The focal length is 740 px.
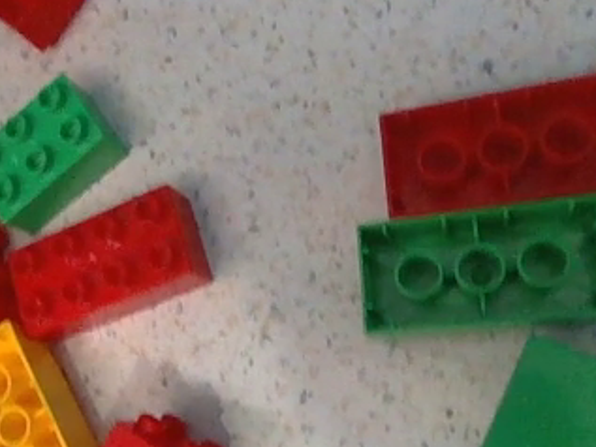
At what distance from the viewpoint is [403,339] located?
224 mm

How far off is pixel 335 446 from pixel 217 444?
1.46 inches

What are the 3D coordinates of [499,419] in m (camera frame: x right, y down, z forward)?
(0.049, 0.048, 0.182)

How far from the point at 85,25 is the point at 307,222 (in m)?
0.120

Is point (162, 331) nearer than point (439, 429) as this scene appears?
No

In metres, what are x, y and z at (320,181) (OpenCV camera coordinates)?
(0.007, -0.013, 0.243)

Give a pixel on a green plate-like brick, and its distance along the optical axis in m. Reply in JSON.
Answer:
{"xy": [484, 265], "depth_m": 0.208}

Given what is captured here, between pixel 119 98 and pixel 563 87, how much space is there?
14.9 cm

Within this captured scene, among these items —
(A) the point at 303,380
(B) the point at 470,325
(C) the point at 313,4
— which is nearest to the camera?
(B) the point at 470,325

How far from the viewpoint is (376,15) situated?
0.253m

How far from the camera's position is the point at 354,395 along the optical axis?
22.3 centimetres

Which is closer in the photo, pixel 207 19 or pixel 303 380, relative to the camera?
pixel 303 380

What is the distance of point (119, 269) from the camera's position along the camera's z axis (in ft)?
0.752

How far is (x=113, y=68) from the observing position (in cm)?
27.5

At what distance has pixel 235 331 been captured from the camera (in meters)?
0.238

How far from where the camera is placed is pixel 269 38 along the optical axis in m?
0.261

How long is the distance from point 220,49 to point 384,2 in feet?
0.187

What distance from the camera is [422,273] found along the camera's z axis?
0.691 ft
